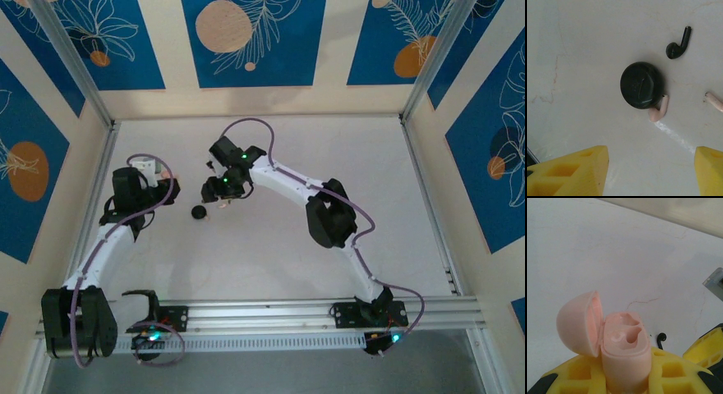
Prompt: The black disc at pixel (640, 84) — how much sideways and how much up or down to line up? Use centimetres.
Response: 1.0 cm left, then 0.7 cm up.

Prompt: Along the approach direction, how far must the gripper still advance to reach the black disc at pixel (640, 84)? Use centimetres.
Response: Approximately 8.2 cm.

